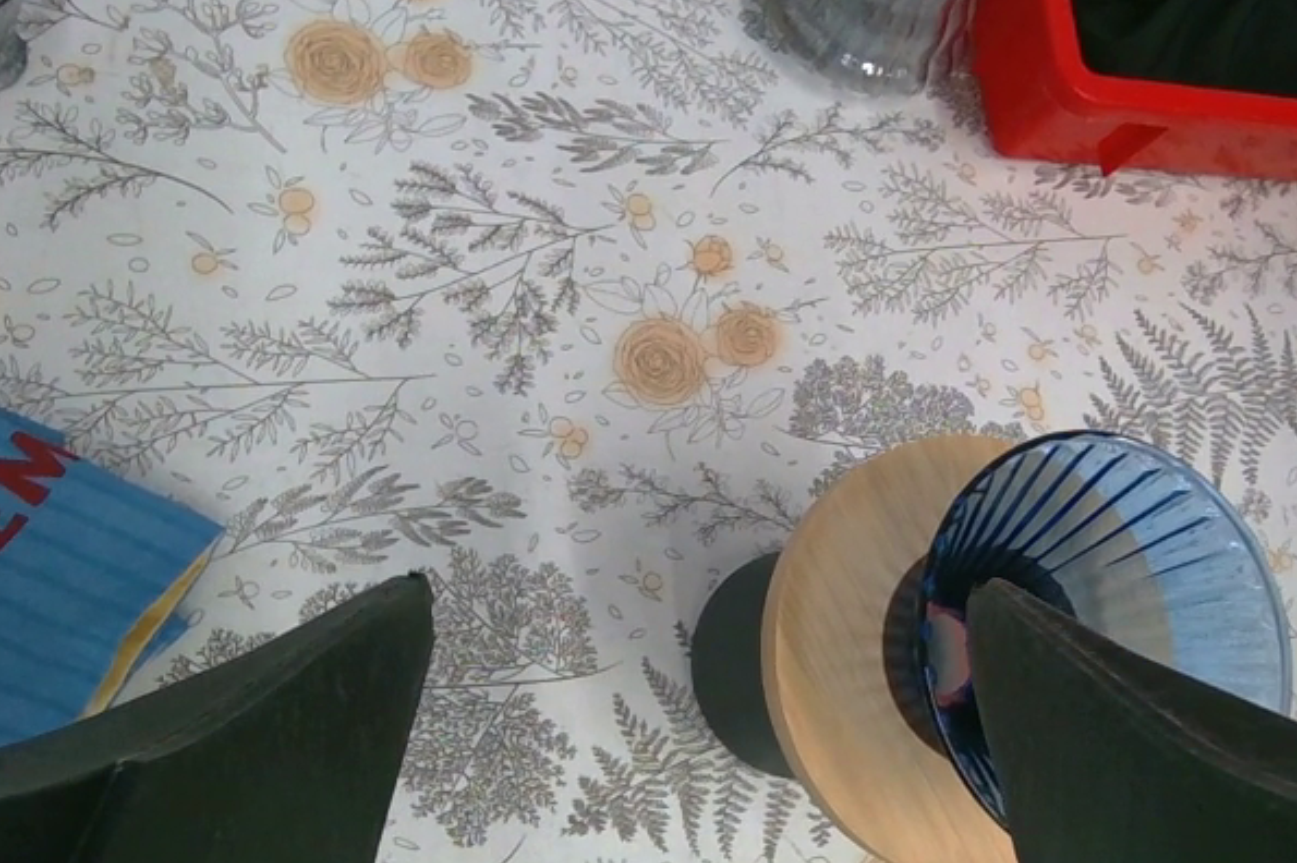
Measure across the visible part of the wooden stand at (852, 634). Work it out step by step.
Physical size ≈ 9.2 cm
Endpoints: (849, 473), (856, 839)
Apparent size = sqrt((856 - 849)^2 + (839 - 473)^2) = 366 px
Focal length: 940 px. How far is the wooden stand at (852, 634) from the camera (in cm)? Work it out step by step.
Depth = focal length * physical size / apparent size = 940 * 9.2 / 366 = 23.6 cm
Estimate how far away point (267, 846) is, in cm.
9.5
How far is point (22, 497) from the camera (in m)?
0.305
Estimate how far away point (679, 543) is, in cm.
38.2
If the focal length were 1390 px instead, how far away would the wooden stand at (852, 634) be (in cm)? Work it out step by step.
Depth = focal length * physical size / apparent size = 1390 * 9.2 / 366 = 34.9 cm
